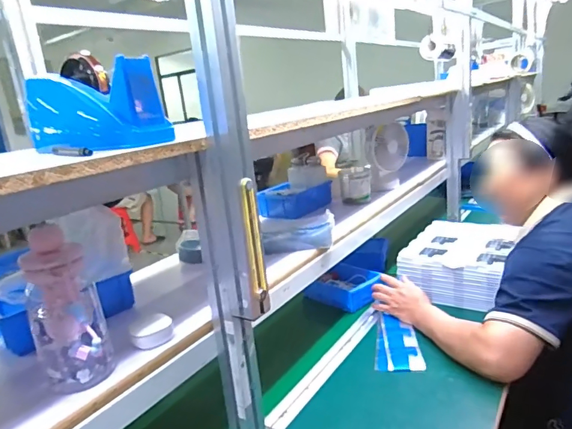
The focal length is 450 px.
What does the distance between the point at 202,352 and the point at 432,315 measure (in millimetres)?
513

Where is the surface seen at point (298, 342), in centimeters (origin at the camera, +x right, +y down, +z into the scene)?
(3.3, 34.2, 119.0)

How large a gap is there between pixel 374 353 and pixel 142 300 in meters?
0.471

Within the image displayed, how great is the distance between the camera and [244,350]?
2.107 feet

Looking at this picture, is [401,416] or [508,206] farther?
[508,206]

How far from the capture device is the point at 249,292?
595 mm

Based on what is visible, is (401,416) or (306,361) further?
(306,361)

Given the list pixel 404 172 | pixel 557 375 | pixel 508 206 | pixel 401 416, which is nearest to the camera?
pixel 401 416

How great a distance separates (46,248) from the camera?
508mm

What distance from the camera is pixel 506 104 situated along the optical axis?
230.8 cm

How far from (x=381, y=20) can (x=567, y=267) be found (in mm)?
1402

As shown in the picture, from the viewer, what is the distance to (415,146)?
1659 millimetres

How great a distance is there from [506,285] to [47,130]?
873 mm

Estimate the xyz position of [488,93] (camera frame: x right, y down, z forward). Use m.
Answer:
(1.045, -0.624, 2.304)

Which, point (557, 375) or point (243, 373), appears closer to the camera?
point (243, 373)

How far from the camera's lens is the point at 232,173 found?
55.9cm

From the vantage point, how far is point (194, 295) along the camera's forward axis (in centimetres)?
80.9

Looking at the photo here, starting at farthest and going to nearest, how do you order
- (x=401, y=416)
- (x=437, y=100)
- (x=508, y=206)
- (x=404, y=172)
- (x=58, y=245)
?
(x=404, y=172) > (x=437, y=100) > (x=508, y=206) > (x=401, y=416) > (x=58, y=245)

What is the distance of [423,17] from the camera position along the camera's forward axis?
210.1cm

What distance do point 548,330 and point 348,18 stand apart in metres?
1.244

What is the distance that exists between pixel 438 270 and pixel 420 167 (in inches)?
27.42

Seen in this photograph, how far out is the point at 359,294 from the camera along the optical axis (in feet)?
3.495

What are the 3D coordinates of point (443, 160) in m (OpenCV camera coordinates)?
(0.550, -0.190, 1.564)
